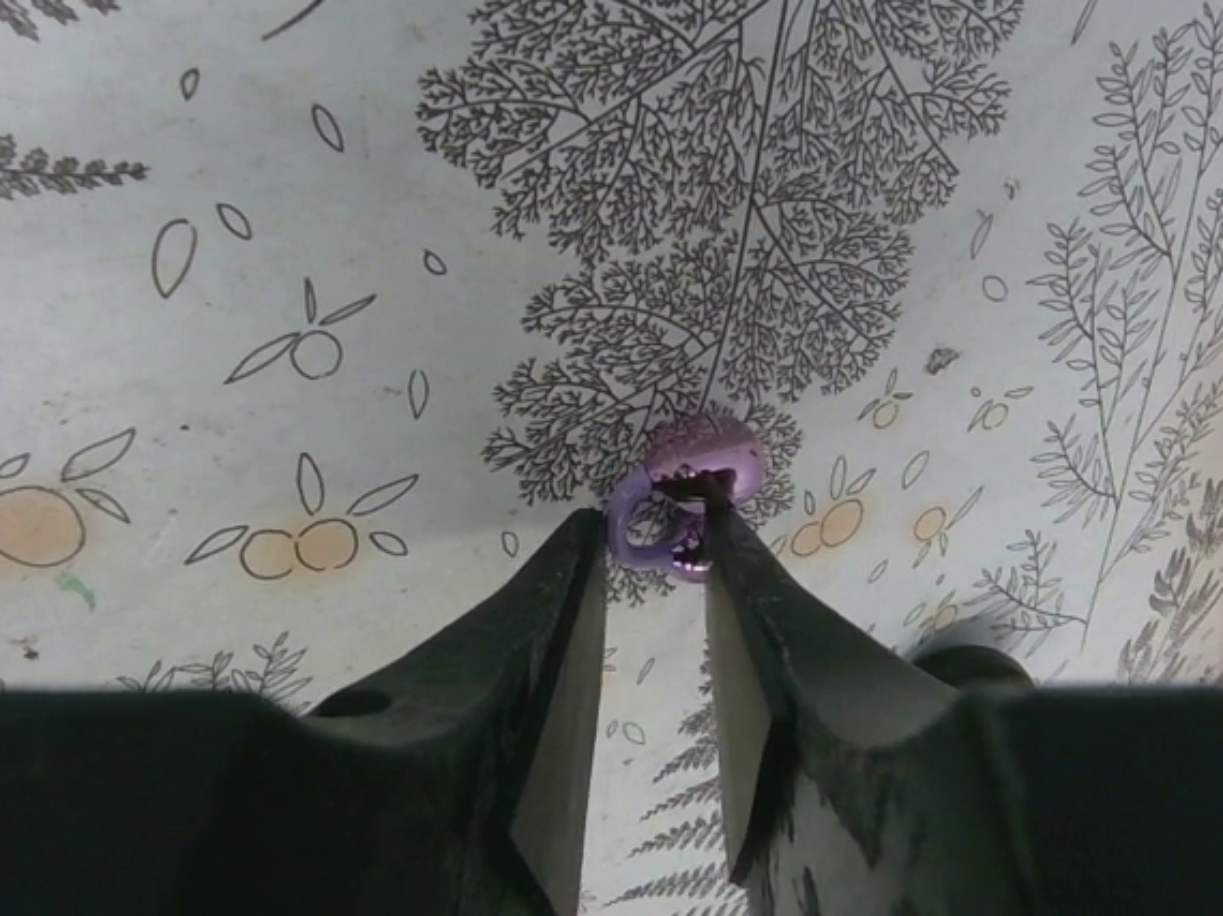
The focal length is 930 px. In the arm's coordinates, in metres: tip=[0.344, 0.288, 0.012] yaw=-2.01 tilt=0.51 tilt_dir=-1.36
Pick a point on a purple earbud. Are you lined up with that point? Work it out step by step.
Purple earbud: pixel (698, 445)
Where the gripper would land: (633, 494)
Offset right in the image ~ 0.012 m
Offset up in the image ~ 0.007 m
Image right, in the arm's axes = (cos(yaw), sin(yaw)) = (cos(-2.01), sin(-2.01)) = (-0.425, -0.905)
Image up, in the arm's axes = (-sin(yaw), cos(yaw)) = (0.905, -0.425)
Move = offset right * image right + offset up * image up = 0.012 * (-0.425, -0.905) + 0.007 * (0.905, -0.425) = (0.001, -0.014) m
Target = tip + move = (0.344, 0.288) + (0.001, -0.014) = (0.345, 0.274) m
Length of the move = sqrt(0.001**2 + (-0.014)**2) = 0.014 m
Lined up (within 0.02 m)? 0.014 < 0.02, so yes
